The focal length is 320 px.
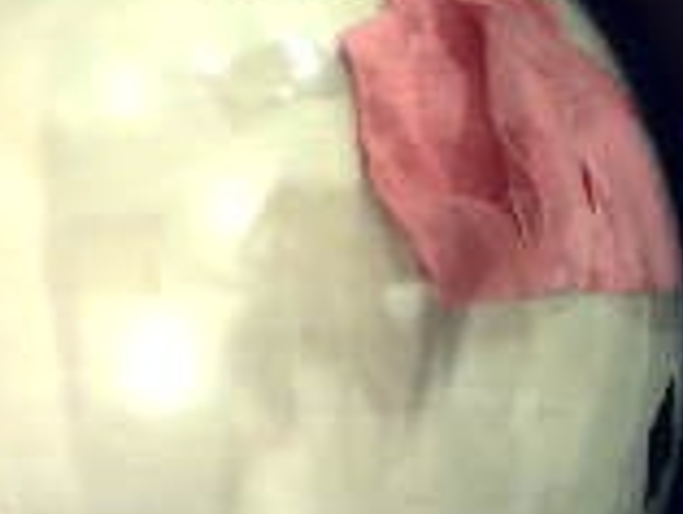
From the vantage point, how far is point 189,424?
6.48 inches

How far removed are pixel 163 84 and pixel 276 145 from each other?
7.9 centimetres

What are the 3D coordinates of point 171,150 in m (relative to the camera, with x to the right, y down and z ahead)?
(-0.088, -0.066, 0.176)

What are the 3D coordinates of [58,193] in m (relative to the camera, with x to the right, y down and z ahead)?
(-0.166, -0.053, 0.157)

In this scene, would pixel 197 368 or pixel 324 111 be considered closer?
pixel 197 368

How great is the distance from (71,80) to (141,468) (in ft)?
0.91

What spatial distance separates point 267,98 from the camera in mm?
189

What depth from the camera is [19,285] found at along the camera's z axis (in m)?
0.14

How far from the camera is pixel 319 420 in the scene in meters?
0.18

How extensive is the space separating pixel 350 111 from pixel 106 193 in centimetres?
15.0

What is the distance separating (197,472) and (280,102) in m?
0.23

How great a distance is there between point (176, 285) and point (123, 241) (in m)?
0.04

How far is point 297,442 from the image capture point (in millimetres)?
179

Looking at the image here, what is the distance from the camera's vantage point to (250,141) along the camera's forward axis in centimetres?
18.5

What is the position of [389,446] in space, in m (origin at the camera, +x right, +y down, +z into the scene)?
(0.038, 0.102, 0.191)

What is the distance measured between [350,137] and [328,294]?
3.37 inches

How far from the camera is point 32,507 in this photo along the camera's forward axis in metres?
0.13

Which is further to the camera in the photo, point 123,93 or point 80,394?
point 123,93

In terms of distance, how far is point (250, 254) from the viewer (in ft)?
0.59

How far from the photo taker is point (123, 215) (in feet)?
0.54

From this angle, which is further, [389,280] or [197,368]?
[389,280]
